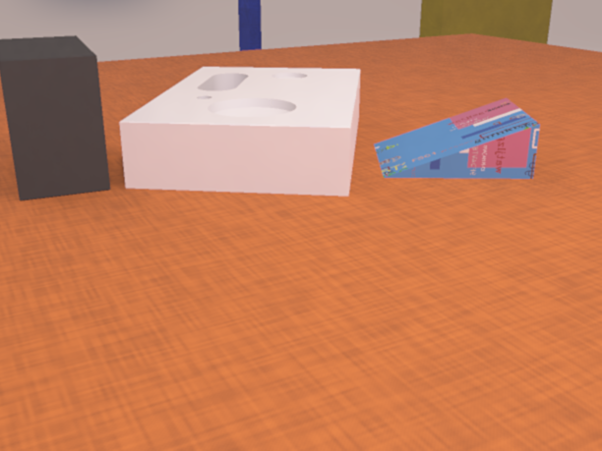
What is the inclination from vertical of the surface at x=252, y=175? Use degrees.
0°

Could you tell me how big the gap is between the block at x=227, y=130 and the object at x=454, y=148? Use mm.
13 millimetres

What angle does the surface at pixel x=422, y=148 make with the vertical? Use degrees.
70°

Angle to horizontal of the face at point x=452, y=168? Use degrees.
90°

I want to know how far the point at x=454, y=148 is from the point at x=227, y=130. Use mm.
139 millimetres

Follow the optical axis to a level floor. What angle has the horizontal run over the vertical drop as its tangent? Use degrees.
68°

